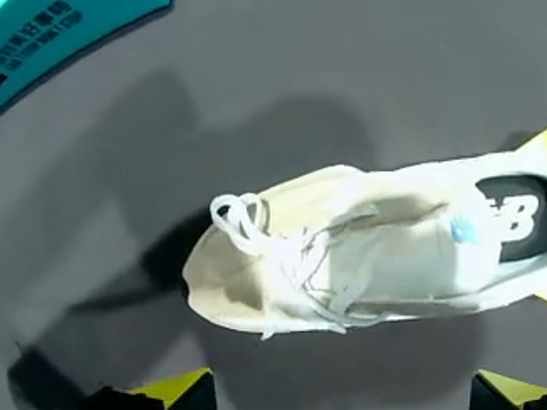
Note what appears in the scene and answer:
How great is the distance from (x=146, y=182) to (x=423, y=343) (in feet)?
0.901

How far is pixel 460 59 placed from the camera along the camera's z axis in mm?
245

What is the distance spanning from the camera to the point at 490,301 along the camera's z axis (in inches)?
5.94

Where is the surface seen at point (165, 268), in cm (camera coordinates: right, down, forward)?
(-9.8, 5.2, 30.4)

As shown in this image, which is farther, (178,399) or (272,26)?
(272,26)

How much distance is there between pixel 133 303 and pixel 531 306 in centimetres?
35.3

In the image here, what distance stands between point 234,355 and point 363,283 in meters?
0.158

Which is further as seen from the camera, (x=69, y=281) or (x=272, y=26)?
(x=69, y=281)

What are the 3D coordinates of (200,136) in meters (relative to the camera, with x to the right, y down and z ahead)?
(-0.064, -0.059, 0.301)

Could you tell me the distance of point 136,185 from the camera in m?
0.317

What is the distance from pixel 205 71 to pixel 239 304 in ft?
0.675

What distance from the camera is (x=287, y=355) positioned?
0.271 m

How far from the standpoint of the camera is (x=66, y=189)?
34.6 centimetres

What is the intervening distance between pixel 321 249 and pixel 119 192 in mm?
222

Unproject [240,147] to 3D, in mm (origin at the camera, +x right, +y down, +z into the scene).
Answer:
(-28, -47, 290)

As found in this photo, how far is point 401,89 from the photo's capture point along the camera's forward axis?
0.257 metres

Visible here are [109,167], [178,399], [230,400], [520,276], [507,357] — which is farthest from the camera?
[109,167]

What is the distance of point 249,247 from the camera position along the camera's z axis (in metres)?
0.199

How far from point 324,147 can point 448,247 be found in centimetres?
13.5

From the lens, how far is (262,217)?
0.682 ft

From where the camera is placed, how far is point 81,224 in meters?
0.336

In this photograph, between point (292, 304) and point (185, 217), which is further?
point (185, 217)

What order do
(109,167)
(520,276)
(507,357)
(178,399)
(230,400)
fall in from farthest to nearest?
(109,167)
(230,400)
(507,357)
(520,276)
(178,399)
